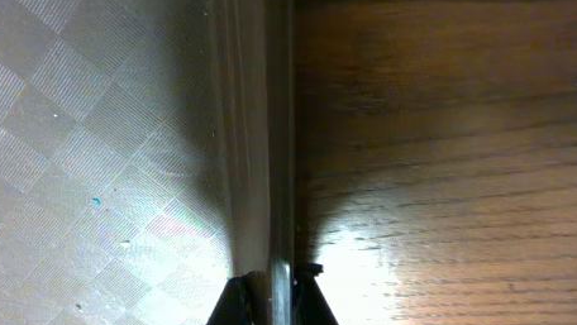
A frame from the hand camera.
* **the surface at x=535, y=46 distance from viewpoint:** 75 millimeters
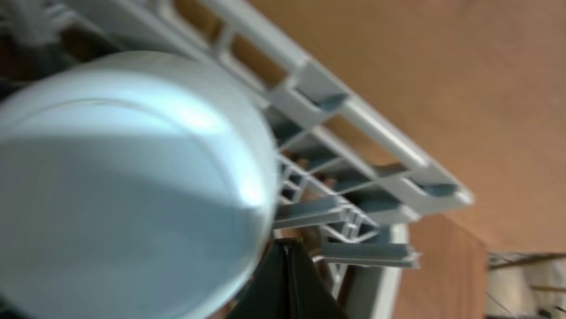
* **the surface at x=190, y=300 distance from viewpoint:** 109 millimeters
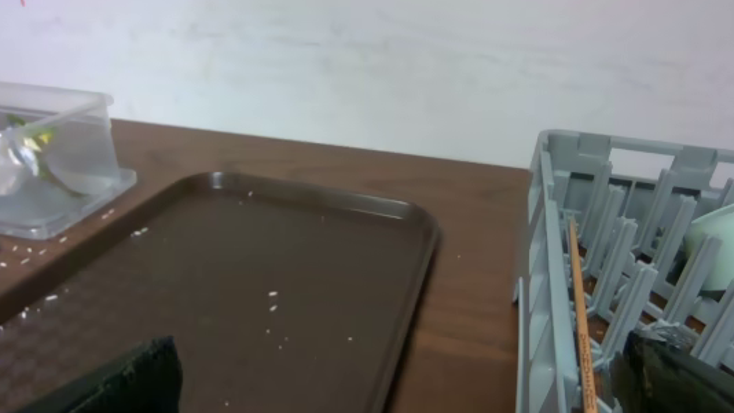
* **the surface at x=195, y=8 distance from viewpoint:** 620 millimeters
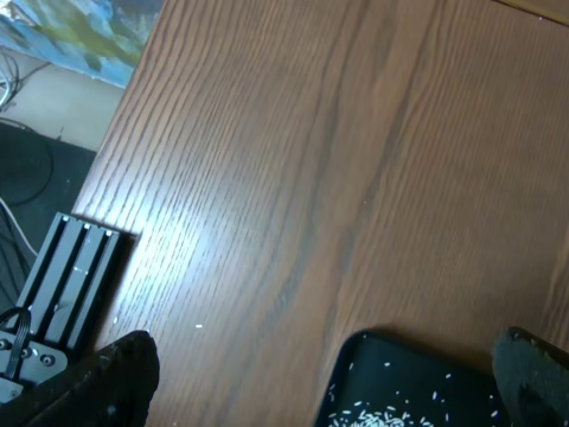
* **the surface at x=563, y=123 distance from viewpoint:** 360 millimeters
